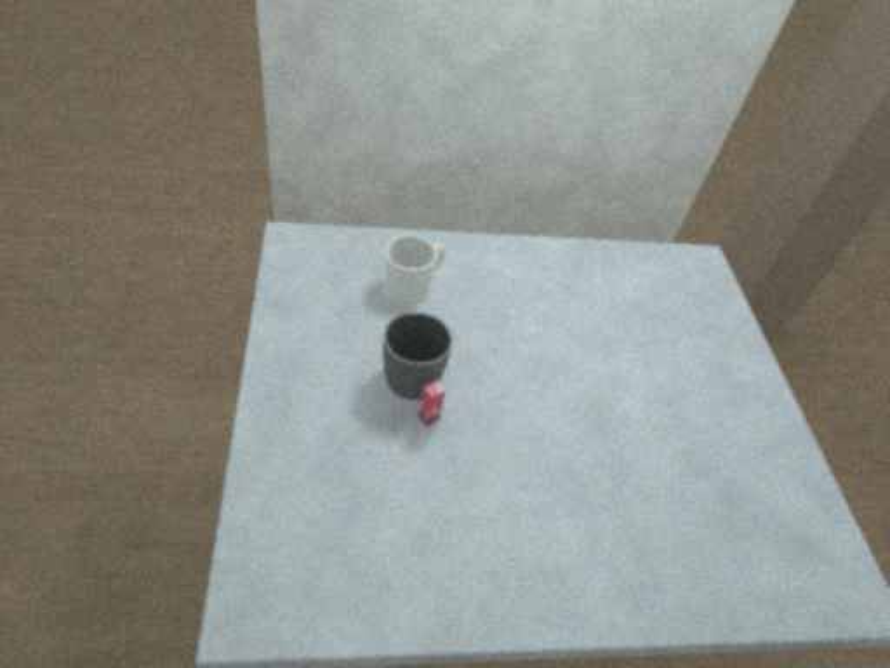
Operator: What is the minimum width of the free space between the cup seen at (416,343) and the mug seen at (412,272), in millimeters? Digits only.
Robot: 84
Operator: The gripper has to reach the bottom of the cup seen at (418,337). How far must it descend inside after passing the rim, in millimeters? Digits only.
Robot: 80
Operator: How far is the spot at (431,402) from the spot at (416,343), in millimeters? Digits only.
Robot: 114
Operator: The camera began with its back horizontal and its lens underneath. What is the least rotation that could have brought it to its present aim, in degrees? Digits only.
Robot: 42
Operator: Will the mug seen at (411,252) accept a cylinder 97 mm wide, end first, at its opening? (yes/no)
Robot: no
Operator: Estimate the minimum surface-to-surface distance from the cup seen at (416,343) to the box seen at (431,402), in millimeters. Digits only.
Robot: 14
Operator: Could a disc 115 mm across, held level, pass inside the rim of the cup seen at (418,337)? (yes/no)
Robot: no
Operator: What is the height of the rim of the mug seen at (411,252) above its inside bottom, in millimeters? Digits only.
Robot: 67
